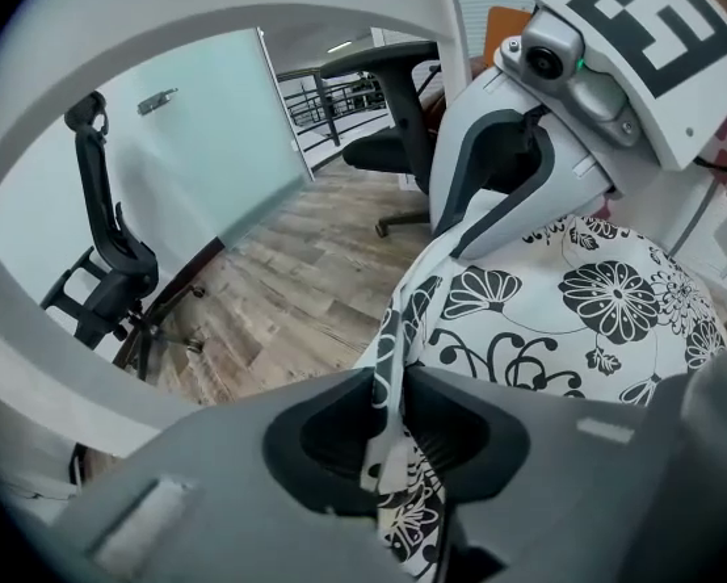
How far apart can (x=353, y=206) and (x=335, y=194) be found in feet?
0.886

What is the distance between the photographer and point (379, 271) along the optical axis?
2.608 feet

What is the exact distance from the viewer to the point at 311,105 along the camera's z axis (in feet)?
5.085

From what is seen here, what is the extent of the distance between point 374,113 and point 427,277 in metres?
2.963

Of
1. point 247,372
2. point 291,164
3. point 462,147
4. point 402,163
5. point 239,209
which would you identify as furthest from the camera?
point 291,164

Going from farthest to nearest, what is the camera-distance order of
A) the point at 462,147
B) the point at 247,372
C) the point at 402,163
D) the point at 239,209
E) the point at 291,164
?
the point at 291,164 > the point at 239,209 > the point at 247,372 > the point at 402,163 > the point at 462,147

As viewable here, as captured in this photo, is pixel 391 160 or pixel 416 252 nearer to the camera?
pixel 391 160

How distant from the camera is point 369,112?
1992 mm

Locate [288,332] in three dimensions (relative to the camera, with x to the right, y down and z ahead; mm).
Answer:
(-283, 157, 731)

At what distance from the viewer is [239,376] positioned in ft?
2.194

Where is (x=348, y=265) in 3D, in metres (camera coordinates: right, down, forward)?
(-0.066, -0.111, 0.857)

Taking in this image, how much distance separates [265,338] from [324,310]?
0.259 metres

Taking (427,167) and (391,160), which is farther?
(391,160)

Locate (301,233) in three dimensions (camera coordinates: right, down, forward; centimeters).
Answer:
(-36.7, -33.4, 110.9)

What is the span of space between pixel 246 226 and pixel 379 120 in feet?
7.110

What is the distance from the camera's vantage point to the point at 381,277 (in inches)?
30.47

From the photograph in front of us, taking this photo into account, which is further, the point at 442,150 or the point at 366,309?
the point at 366,309

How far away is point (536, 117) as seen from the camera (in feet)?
0.194

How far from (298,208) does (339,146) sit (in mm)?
1250

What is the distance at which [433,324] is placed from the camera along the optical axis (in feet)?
0.415

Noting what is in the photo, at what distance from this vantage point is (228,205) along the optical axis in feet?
3.830

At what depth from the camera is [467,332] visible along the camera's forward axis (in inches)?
4.92

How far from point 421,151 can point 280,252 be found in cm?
93.0
